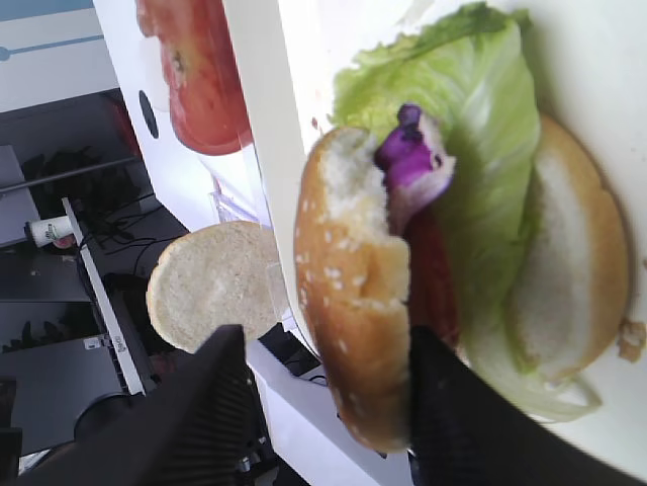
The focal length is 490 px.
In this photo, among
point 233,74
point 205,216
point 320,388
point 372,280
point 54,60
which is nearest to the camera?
point 372,280

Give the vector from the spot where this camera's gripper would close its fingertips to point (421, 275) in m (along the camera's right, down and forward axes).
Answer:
(0.024, -0.021, 0.005)

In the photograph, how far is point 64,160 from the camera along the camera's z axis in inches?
110.11

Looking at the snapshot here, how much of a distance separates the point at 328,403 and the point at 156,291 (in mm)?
221

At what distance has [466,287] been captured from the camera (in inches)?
5.25

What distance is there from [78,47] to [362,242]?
138.4cm

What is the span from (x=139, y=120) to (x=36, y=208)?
1578 millimetres

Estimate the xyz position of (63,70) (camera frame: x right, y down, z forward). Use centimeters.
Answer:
(-65.4, -39.1, 123.8)

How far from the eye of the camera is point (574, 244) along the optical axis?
0.120m

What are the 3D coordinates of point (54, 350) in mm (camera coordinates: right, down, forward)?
(-608, 275, 1112)

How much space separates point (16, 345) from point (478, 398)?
3.893 metres

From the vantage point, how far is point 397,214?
11.1 centimetres

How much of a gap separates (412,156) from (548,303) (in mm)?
59

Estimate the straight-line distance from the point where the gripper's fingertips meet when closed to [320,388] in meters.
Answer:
0.355

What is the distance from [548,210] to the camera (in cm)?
12.1

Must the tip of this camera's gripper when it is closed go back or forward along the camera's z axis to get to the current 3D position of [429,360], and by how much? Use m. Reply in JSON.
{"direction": "back", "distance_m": 0.026}

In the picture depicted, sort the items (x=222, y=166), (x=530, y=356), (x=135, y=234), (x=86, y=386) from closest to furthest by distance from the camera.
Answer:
(x=530, y=356) < (x=222, y=166) < (x=86, y=386) < (x=135, y=234)

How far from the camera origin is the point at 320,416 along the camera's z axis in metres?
0.440

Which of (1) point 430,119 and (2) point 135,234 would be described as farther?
(2) point 135,234

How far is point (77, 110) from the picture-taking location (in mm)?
2767

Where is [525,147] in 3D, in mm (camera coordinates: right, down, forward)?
(47, -19, 117)

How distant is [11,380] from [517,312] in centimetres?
39.3

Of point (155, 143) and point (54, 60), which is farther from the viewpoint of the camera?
point (54, 60)

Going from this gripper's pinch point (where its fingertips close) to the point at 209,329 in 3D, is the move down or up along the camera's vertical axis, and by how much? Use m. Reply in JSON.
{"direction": "down", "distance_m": 0.032}

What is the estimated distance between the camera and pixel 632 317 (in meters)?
0.129

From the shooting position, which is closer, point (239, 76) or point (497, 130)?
point (497, 130)

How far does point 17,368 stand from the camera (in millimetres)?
1053
